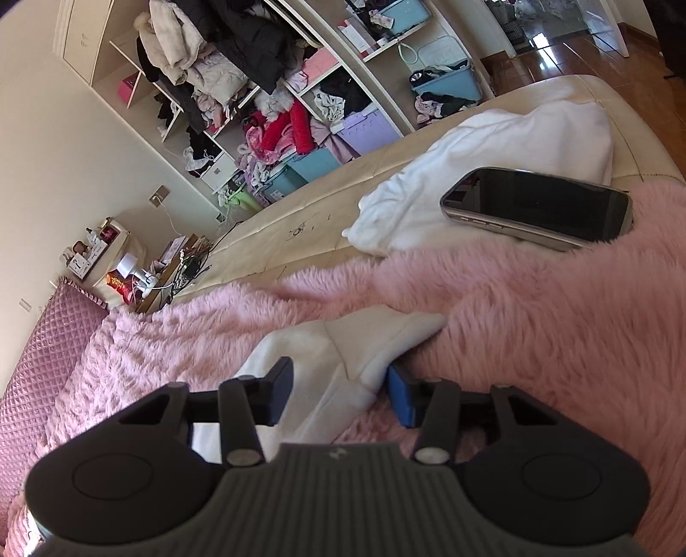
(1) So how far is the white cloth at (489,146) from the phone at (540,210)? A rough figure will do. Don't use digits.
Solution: Fifteen centimetres
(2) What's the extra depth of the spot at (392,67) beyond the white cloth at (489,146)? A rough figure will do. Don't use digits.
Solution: One hundred two centimetres
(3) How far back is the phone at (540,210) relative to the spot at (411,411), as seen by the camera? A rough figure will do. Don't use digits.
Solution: Nine centimetres
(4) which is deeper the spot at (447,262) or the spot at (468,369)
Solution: The spot at (447,262)
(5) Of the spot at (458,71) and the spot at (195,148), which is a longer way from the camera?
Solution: The spot at (195,148)
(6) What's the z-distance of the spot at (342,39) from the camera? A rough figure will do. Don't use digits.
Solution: One hundred eleven centimetres
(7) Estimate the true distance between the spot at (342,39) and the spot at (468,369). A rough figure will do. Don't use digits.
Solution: One hundred fifty centimetres
